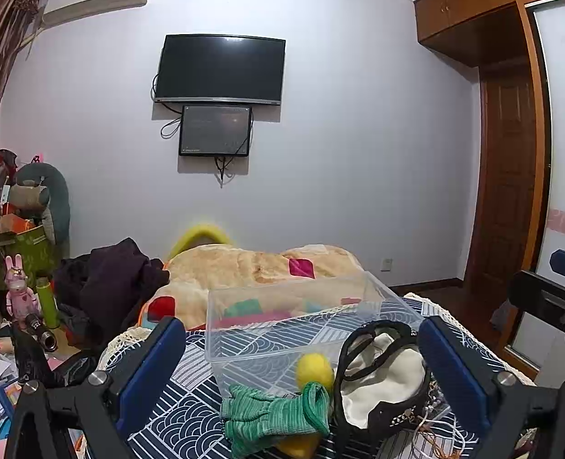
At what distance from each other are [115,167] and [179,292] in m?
1.130

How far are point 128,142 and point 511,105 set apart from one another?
2.733 metres

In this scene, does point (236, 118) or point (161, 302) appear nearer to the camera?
point (161, 302)

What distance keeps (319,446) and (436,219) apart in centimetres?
218.0

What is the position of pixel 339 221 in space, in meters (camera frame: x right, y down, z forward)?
(0.369, -0.055, 1.811)

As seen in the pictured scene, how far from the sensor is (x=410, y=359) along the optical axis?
0.229 meters

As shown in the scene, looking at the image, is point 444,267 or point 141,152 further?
point 444,267

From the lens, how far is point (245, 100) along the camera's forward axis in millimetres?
1456

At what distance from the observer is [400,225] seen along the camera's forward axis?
6.343 feet

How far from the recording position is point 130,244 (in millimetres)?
823

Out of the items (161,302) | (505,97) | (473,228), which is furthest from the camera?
(473,228)

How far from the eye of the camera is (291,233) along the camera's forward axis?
69.16 inches

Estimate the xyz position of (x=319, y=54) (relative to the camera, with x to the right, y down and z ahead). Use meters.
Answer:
(0.218, -1.135, 1.549)

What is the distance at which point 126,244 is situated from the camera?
0.808 m

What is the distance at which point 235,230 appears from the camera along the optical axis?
167.4 cm

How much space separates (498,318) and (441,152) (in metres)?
1.331

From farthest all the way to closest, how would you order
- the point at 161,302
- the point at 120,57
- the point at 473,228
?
the point at 473,228, the point at 120,57, the point at 161,302

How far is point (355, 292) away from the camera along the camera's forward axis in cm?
44.8

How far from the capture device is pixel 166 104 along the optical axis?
4.660ft

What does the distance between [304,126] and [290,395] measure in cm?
158.6

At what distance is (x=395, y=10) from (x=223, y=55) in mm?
1433

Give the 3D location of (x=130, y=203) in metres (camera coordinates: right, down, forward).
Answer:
(-0.905, -0.162, 1.485)
